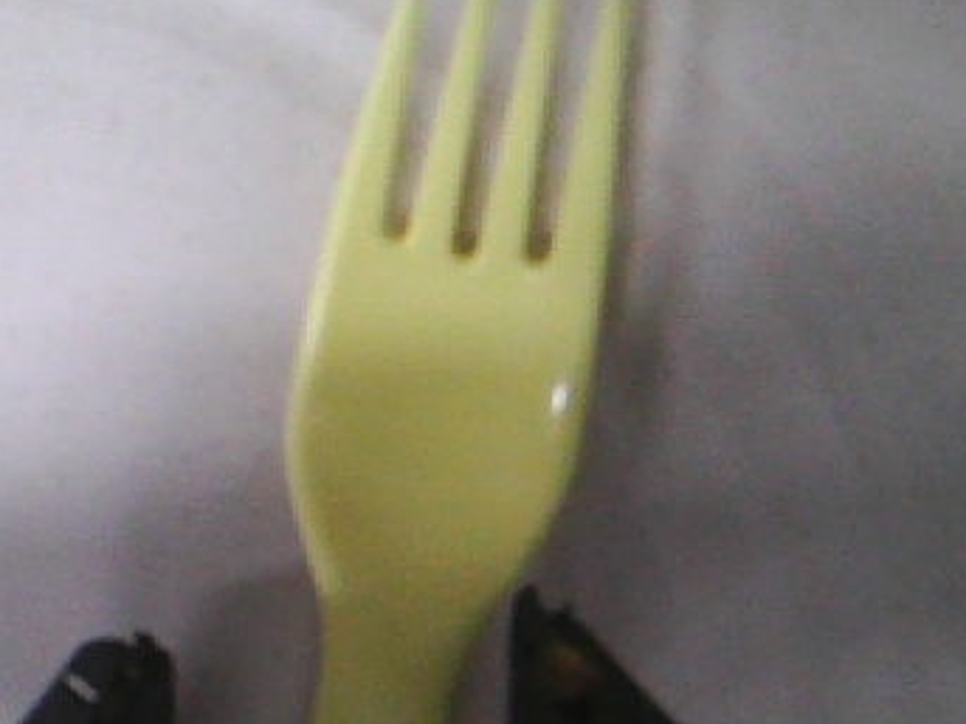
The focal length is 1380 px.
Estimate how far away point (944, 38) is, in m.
0.12
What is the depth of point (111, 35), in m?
0.12
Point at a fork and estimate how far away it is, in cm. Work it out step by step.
Pixel: (449, 331)
Edge pixels: (295, 497), (539, 538)
Size in the image = √((539 - 295)² + (538 - 497)²) = 247 px
True size ≈ 2.1 cm
Depth = focal length × true size / size in the image = 1380 × 2.1 / 247 = 11.7 cm
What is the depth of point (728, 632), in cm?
12.9
